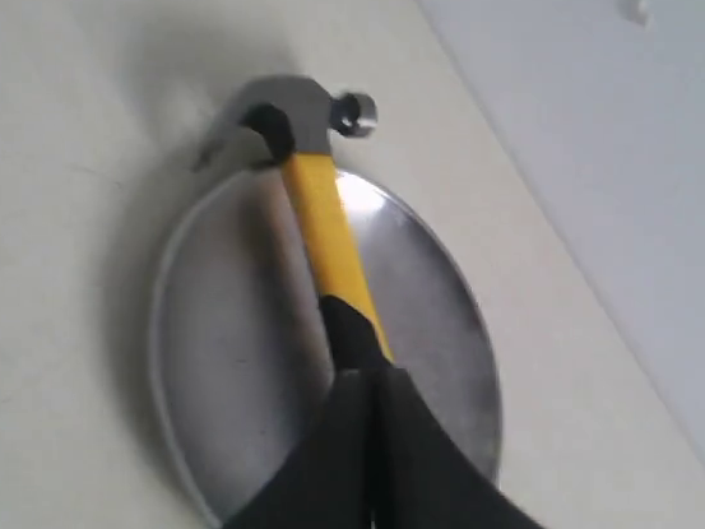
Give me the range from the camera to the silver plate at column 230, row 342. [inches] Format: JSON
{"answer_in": 10.8}
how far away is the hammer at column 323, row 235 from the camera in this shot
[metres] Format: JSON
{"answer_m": 0.277}
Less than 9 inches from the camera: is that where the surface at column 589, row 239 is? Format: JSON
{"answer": false}
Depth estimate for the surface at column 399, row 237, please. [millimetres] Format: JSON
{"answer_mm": 370}
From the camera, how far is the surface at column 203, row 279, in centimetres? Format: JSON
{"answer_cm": 27.3}
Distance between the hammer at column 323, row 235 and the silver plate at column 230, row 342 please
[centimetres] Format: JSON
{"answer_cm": 6.1}
